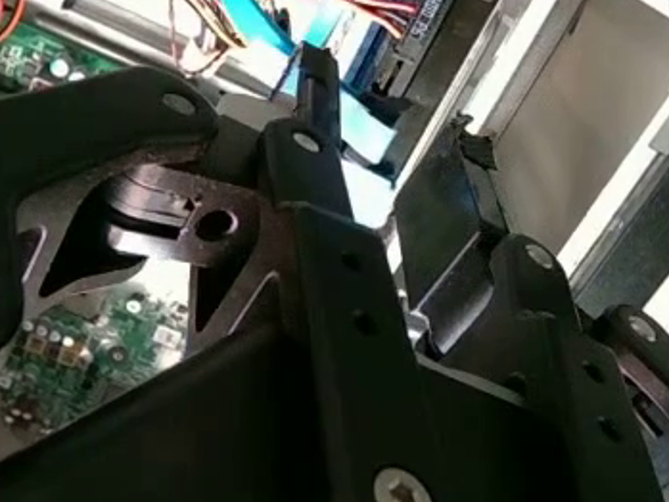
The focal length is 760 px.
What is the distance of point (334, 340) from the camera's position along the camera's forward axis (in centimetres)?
7.8

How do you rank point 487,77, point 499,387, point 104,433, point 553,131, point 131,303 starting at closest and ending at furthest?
point 104,433 → point 499,387 → point 487,77 → point 553,131 → point 131,303

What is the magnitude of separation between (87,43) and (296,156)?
278mm

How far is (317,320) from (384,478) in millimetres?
19

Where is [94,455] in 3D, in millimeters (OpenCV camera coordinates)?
(-20, 17, 64)

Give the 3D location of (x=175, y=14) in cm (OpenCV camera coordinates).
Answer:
(-7.5, -11.2, 35.0)

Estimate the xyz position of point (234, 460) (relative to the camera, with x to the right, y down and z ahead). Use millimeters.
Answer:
(-9, 19, 70)

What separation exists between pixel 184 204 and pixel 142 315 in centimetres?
32.7

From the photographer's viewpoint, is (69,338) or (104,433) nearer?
(104,433)

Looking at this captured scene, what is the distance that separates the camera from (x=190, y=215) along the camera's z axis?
4.17 inches

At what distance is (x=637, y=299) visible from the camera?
215 mm

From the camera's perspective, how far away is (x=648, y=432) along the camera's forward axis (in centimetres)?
11.1

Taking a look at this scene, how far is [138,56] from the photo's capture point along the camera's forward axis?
1.167 ft

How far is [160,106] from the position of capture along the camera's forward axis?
0.338 feet

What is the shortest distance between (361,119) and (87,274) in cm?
12.0

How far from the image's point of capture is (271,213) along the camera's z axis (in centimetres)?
10.0

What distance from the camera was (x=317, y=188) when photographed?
105 millimetres

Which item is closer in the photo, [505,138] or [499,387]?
[499,387]

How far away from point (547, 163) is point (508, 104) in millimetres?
72

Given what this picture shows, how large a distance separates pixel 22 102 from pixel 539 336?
0.233 ft

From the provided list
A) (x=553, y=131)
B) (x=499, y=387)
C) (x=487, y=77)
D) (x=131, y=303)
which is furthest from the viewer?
(x=131, y=303)

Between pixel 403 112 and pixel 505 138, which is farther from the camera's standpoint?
pixel 505 138

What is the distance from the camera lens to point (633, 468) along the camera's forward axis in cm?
8.3
